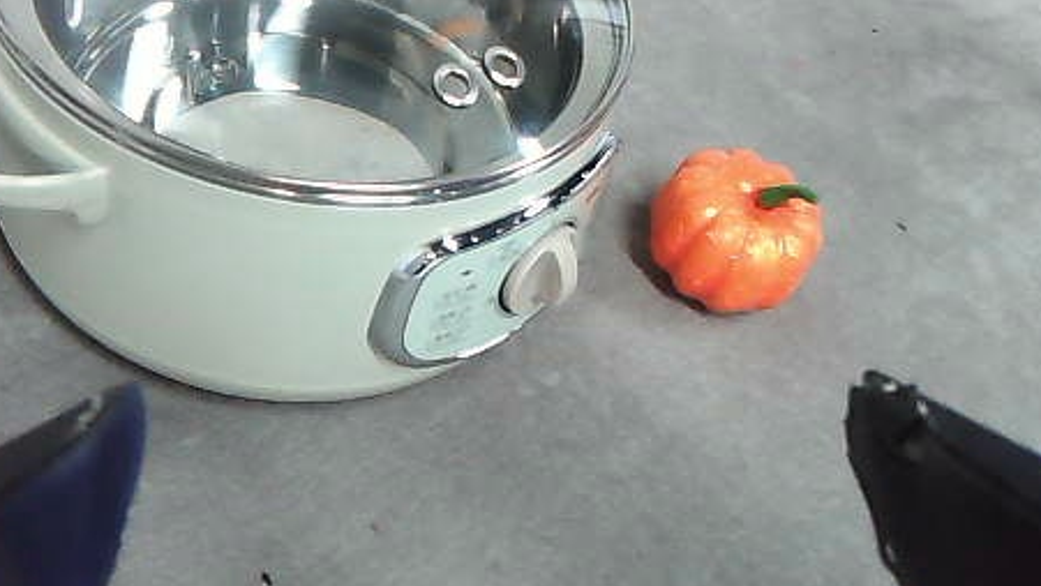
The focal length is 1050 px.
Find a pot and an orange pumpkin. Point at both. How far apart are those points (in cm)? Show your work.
Pot: at (291, 65), depth: about 51.9 cm
Orange pumpkin: at (732, 222), depth: about 47.9 cm
Offset across the image: about 22.3 cm
Depth offset = 51.9 - 47.9 = 4.0 cm
Straight-line distance = sqrt(offset across the image^2 + depth offset^2) = sqrt(22.3^2 + 4.0^2) = 22.7 cm
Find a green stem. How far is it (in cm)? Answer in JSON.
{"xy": [769, 197], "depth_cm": 48.4}
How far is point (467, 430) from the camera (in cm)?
43.3
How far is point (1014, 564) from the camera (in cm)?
9.9
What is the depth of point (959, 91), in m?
0.686
